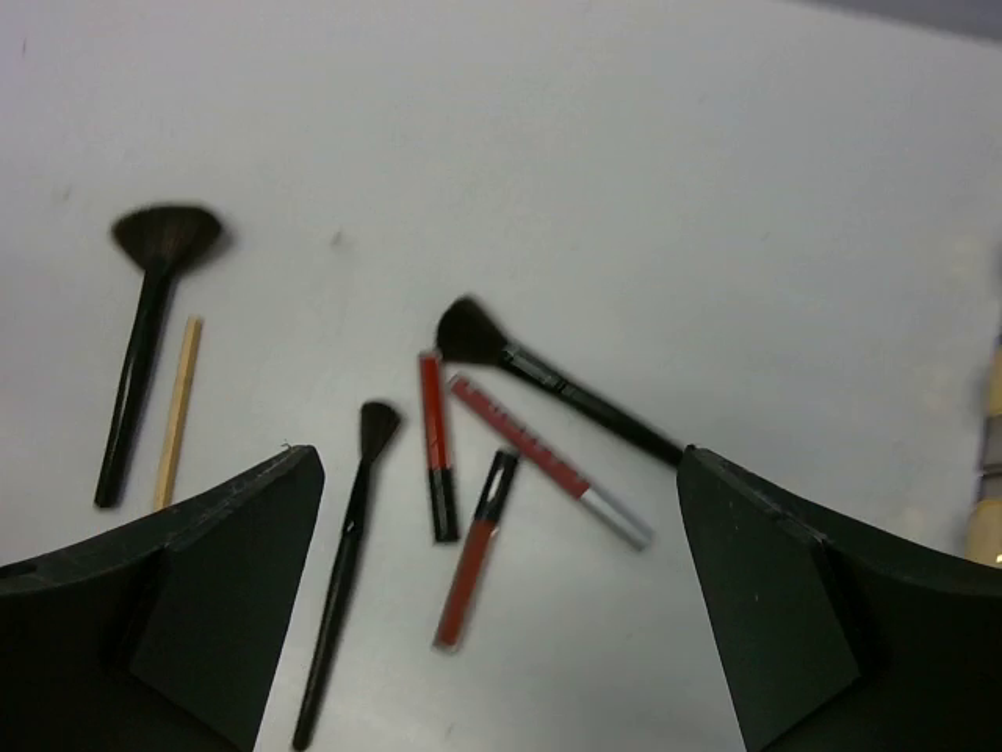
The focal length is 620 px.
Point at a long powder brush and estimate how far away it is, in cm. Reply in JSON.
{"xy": [381, 422], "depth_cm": 32.7}
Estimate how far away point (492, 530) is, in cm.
31.6
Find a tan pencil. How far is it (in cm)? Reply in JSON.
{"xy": [193, 332], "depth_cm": 36.2}
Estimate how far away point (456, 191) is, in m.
0.378
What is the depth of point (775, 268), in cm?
35.0
